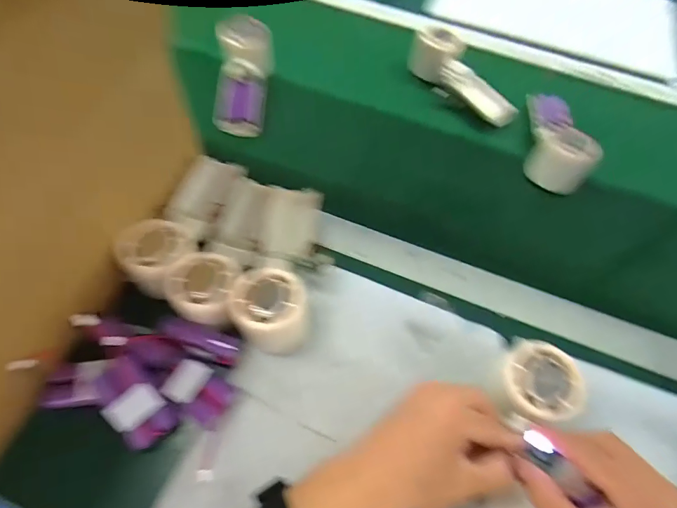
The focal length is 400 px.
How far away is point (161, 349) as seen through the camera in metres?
0.323

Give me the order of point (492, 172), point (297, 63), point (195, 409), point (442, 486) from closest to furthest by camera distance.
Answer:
point (442, 486)
point (195, 409)
point (492, 172)
point (297, 63)

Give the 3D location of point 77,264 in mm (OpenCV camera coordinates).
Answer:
(-199, 8, 305)

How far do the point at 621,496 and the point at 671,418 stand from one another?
0.144 metres

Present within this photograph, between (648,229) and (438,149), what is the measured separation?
369 mm

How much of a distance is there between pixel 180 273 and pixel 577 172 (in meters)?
0.434

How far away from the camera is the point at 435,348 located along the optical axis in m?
0.358

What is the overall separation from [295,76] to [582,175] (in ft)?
1.515

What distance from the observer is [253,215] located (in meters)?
0.396

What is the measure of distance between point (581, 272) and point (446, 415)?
2.411 ft

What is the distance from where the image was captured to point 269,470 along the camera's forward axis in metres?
0.302

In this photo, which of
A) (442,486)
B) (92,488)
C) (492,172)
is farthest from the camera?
(492,172)

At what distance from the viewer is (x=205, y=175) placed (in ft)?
1.386

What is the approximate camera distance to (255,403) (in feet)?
1.059

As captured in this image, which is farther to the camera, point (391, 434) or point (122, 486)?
point (122, 486)

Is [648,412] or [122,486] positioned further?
[122,486]

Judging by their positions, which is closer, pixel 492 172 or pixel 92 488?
pixel 92 488

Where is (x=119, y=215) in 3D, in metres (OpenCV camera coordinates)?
(-0.183, -0.032, 0.334)

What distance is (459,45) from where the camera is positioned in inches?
21.50

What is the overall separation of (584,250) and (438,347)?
0.617m

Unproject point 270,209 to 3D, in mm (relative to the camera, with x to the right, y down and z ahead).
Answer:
(-67, -44, 395)

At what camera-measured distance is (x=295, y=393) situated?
33.0cm

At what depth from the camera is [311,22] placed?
0.633 meters
